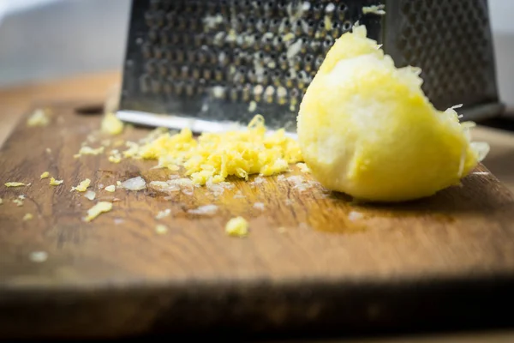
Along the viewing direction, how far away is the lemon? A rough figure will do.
about 31 centimetres

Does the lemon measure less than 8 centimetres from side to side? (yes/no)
yes

